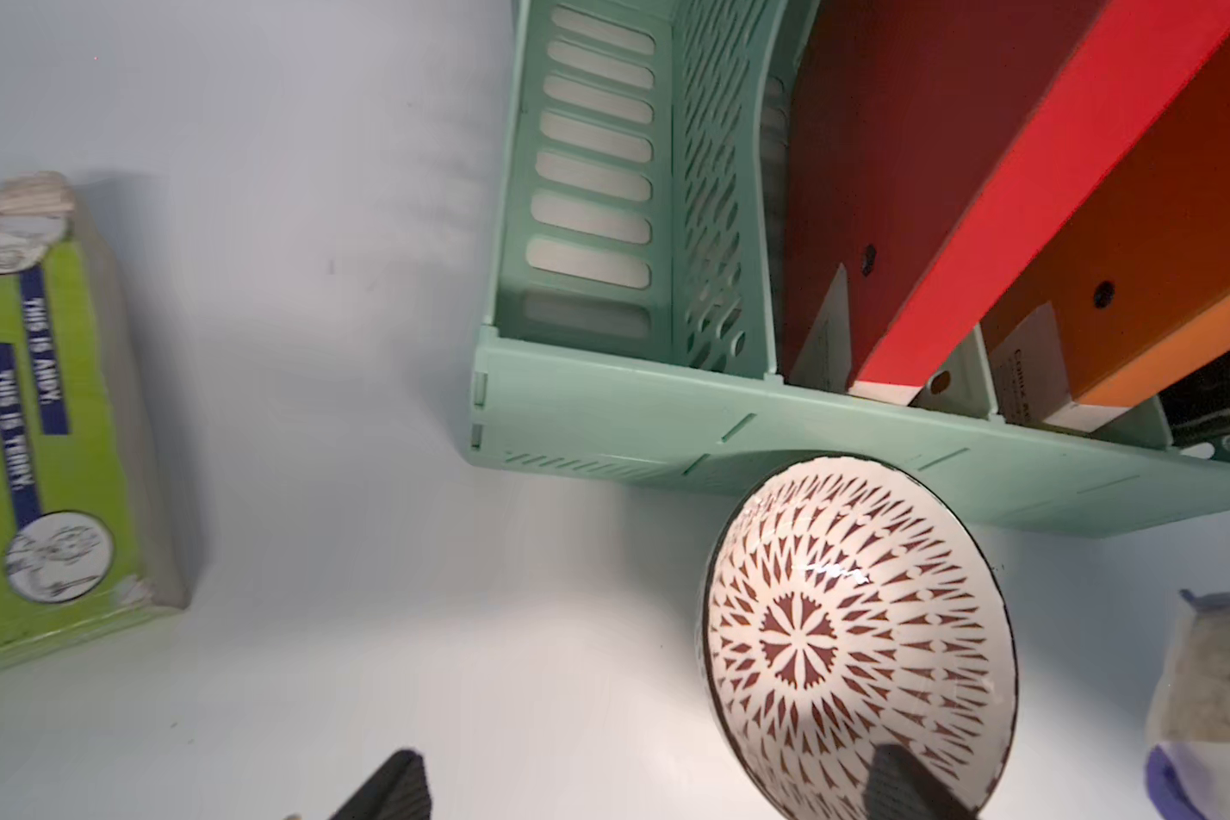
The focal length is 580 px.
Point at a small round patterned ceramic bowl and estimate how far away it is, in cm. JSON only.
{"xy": [859, 651], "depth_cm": 22.7}
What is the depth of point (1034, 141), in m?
0.097
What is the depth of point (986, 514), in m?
0.264
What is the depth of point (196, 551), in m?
0.185
